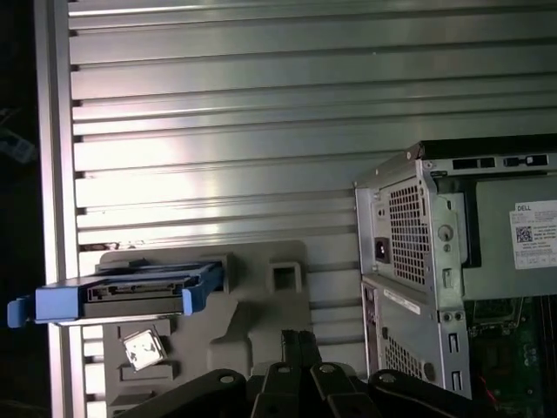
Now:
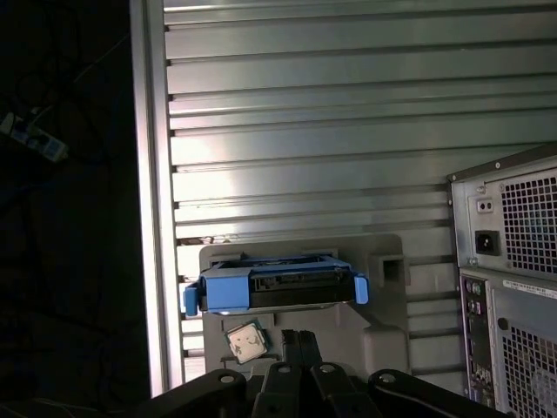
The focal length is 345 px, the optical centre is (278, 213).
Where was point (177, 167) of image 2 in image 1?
[82, 173]
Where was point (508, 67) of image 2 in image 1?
[418, 71]
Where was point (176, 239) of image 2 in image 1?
[79, 245]
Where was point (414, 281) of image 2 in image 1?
[322, 288]
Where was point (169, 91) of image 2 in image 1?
[73, 97]
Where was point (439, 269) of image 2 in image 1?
[345, 276]
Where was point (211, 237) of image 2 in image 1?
[117, 243]
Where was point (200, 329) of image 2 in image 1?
[100, 336]
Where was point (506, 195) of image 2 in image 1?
[391, 202]
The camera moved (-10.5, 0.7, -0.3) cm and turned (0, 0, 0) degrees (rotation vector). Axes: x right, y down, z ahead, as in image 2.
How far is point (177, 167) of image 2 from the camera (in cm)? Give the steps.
Match in image 1: (82, 173)
Lens distortion: small
Corrected for the turn = (82, 173) rotated by (0, 0, 0) degrees = (82, 173)
Parallax in x = 82 - 177 = -95 px
Pixels from centre = 82 - 278 = -196 px
Depth = (focal length × move right - pixels from centre × move ahead) / parallax = (345 × (-10.5) - (-196) × (-0.3)) / (-95) = (-3622.5 - 58.8) / (-95) = -3681.3 / (-95) = 38.8 cm
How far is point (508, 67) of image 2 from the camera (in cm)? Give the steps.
Match in image 1: (418, 71)
Lens distortion: small
Corrected for the turn = (418, 71) rotated by (0, 0, 0) degrees = (418, 71)
Parallax in x = 418 - 508 = -90 px
Pixels from centre = 418 - 278 = 140 px
Depth = (focal length × move right - pixels from centre × move ahead) / parallax = (345 × (-10.5) - 140 × (-0.3)) / (-90) = (-3622.5 - (-42)) / (-90) = -3580.5 / (-90) = 39.8 cm
